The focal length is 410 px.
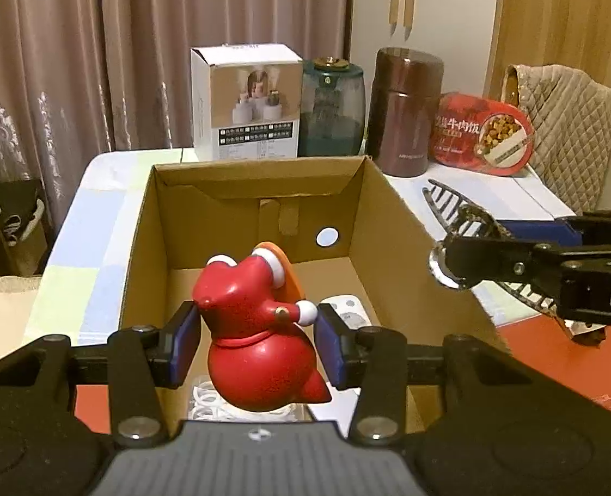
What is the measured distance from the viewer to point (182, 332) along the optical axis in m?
0.119

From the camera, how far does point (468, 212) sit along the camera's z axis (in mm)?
186

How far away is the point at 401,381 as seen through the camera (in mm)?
81

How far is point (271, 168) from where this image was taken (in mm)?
379

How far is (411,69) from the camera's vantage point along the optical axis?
0.553 meters

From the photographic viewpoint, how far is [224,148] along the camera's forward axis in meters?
0.542

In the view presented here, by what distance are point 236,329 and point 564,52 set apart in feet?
3.195

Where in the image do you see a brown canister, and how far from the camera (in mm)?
[406, 112], 589 mm

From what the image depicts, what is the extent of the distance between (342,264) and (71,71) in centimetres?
132.9

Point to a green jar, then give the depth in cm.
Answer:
(330,107), 57.2 cm

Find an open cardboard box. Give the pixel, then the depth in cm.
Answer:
(248, 186), 38.4 cm

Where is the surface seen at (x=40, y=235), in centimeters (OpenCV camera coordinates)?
(-101.9, -3.0, 133.5)

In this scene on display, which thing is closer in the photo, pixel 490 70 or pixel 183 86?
pixel 490 70

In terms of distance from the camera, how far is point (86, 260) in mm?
424

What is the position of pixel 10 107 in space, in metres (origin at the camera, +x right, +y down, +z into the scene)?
(-1.127, -0.525, 1.194)

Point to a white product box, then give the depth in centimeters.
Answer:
[245,101], 51.3 centimeters

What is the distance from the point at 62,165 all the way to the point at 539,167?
162.1 centimetres

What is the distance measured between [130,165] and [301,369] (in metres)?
0.568

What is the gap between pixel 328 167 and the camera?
0.390 meters

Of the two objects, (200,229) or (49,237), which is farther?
(49,237)

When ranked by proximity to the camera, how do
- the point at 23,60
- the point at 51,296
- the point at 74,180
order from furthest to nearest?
the point at 74,180 → the point at 23,60 → the point at 51,296

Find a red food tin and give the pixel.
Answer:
(482, 137)
